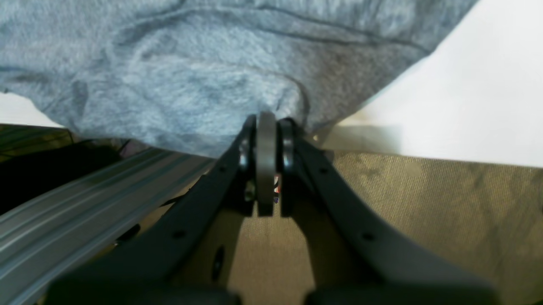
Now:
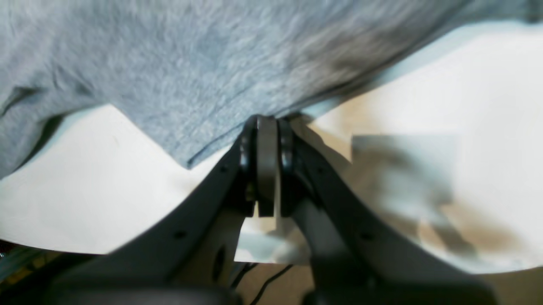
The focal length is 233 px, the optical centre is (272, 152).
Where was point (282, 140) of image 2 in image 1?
on the gripper
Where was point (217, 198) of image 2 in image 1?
on the gripper
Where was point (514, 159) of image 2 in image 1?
[449, 36]
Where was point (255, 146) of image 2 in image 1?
on the gripper
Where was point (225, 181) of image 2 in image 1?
on the gripper
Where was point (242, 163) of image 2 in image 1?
on the gripper
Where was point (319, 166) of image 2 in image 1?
on the gripper
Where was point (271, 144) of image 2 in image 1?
on the gripper
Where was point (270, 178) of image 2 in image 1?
on the gripper
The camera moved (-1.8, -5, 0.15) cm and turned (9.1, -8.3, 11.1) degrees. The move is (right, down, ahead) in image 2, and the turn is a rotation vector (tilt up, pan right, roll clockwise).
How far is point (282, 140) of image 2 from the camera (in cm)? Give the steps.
Match in image 1: it moves with the camera, so can't triangulate
Depth by eye ~ 9.5 cm
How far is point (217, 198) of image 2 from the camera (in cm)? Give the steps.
Match in image 1: it moves with the camera, so can't triangulate
Depth by eye ~ 7.0 cm
